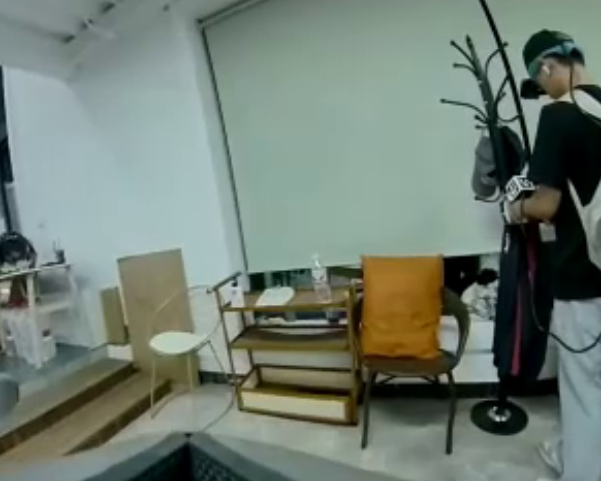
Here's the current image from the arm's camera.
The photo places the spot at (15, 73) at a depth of 7.1 feet.
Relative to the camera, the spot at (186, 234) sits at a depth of 6.3 feet.
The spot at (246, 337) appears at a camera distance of 5.5 feet.
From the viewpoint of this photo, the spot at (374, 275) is 5.3 feet away.
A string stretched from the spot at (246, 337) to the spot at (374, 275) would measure 2.5 feet.
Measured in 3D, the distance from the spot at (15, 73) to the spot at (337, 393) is 13.5 feet.
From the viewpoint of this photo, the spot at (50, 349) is 5.8 feet away.
